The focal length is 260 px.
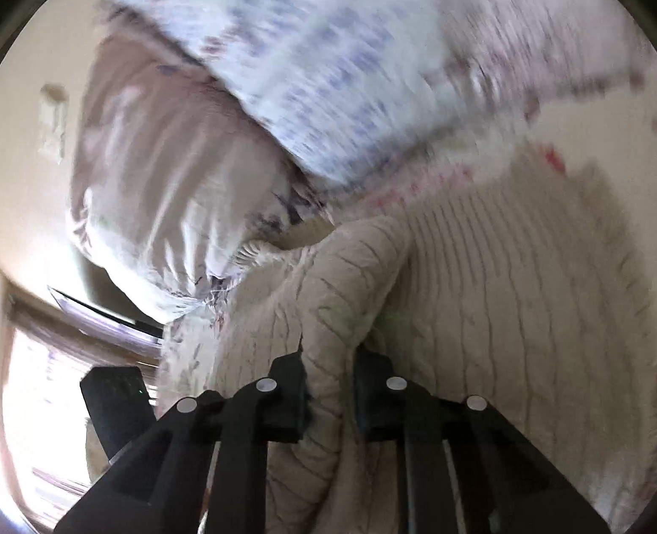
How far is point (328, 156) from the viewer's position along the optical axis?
0.565 ft

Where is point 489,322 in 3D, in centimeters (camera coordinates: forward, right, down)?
(9.4, 6.9, 2.4)

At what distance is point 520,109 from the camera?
0.109 meters

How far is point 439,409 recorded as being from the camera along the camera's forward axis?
6.3 cm

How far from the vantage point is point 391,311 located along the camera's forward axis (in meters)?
0.130

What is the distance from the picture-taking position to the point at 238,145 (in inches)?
7.46

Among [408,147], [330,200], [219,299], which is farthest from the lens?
[219,299]

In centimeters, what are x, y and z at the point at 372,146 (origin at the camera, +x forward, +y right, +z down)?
(16.0, 3.0, -8.1)

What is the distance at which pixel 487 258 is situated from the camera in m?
0.108

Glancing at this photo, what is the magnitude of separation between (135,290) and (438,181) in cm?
37.5

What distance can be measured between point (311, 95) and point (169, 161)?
0.446 feet

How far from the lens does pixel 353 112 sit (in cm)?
13.9

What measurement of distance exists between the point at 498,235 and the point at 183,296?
328 mm

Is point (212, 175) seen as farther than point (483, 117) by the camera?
Yes

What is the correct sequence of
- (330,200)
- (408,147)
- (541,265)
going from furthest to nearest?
(330,200), (408,147), (541,265)

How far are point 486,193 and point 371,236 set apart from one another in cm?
7.4

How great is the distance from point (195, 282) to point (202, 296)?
0.142ft

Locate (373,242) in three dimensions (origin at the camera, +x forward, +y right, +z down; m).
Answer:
(0.121, 0.021, -0.012)

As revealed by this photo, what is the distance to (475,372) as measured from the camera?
8.8 centimetres

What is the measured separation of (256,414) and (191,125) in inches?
8.42

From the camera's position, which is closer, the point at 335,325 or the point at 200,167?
the point at 335,325

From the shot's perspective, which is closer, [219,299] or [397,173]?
[397,173]

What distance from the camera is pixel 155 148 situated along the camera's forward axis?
0.172 meters
